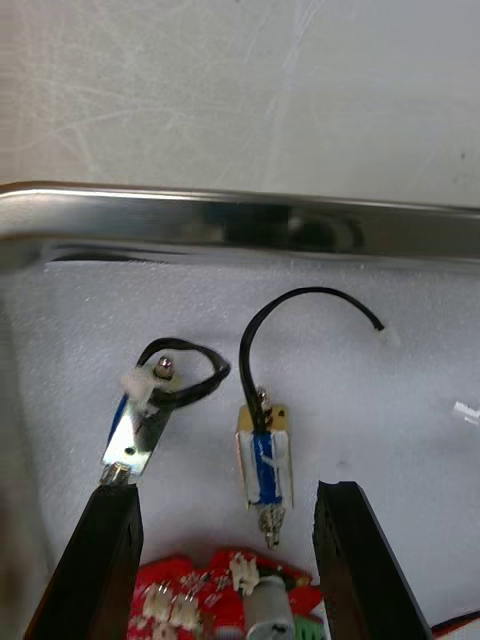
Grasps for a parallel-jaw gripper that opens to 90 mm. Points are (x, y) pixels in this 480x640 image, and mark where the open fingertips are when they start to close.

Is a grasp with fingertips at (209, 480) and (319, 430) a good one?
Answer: Yes

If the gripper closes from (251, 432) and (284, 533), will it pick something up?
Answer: No

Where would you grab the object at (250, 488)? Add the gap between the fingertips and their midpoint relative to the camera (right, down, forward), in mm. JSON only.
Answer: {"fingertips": [[210, 479], [322, 466]], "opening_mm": 38, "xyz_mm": [12, 55, 133]}

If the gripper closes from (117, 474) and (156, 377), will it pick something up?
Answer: No

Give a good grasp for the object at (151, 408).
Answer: [[87, 385], [188, 441]]

